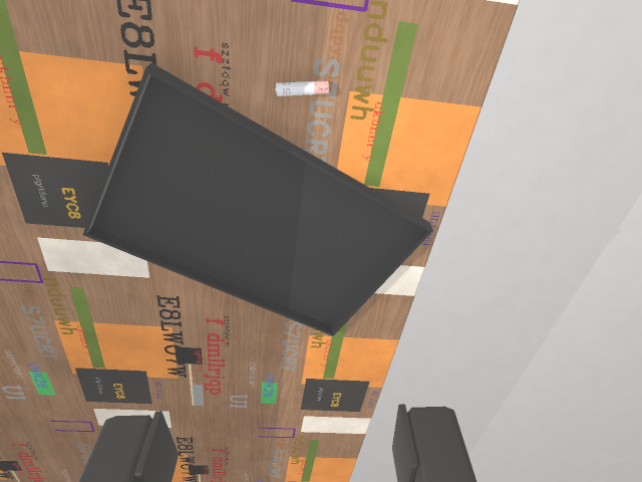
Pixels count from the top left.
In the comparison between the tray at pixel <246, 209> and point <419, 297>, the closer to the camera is the tray at pixel <246, 209>.
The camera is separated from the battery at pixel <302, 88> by 13.7 inches.
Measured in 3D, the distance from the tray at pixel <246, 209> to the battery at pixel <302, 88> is 5.3 inches.
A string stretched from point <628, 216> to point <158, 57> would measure 60.0 inches.
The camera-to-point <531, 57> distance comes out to 41.7 inches.
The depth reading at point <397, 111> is 14.7 inches.
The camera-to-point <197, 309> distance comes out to 19.9 inches.
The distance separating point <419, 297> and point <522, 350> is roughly 22.6 inches.
